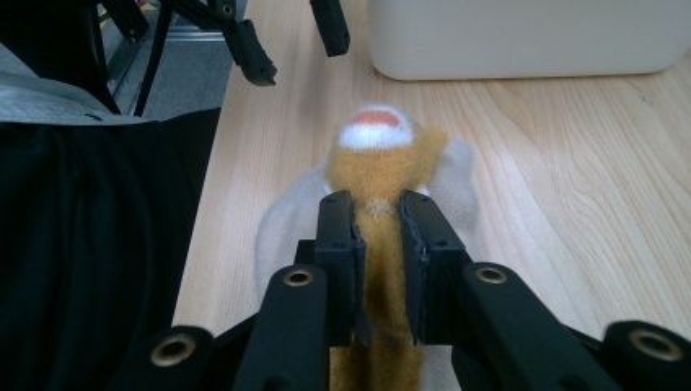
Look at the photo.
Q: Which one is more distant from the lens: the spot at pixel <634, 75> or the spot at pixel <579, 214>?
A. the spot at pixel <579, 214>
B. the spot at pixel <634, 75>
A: B. the spot at pixel <634, 75>
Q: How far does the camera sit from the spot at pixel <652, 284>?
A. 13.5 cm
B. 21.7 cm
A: B. 21.7 cm
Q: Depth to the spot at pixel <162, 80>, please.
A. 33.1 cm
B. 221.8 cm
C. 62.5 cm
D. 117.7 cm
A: D. 117.7 cm
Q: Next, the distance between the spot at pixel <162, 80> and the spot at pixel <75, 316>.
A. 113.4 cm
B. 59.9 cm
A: A. 113.4 cm
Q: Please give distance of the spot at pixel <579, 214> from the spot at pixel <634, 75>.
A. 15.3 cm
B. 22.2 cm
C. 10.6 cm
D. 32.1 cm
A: A. 15.3 cm
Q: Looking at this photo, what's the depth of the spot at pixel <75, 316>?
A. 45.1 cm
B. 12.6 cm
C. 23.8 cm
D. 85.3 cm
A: C. 23.8 cm
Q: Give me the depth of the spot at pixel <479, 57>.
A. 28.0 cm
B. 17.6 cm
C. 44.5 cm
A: A. 28.0 cm
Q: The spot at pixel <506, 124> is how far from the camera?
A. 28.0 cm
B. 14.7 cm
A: A. 28.0 cm
